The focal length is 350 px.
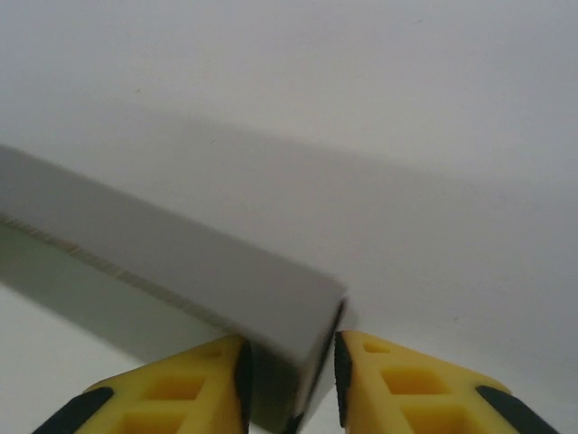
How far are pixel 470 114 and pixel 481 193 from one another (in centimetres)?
5.2

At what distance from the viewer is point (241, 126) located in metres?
0.247

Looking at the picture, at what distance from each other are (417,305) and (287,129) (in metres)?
0.137

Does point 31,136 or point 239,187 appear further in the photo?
point 31,136

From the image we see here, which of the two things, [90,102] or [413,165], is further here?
[90,102]

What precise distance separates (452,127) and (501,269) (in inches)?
3.48

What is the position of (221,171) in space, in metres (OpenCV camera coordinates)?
(-0.047, -0.030, 0.239)

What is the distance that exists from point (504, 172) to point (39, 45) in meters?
0.397

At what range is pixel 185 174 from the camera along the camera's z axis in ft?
0.799

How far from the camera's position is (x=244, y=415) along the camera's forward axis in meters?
0.085

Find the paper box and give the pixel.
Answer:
(181, 254)

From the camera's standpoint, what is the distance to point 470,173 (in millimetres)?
204

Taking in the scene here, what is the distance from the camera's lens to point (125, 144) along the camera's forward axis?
26.4 centimetres

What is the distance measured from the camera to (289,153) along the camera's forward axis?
233mm

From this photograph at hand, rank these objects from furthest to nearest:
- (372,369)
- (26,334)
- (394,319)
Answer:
(26,334)
(394,319)
(372,369)

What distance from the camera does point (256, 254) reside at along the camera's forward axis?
0.708 ft

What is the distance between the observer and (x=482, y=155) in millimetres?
206

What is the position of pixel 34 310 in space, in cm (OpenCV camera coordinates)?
(-17.2, 6.3, 23.5)
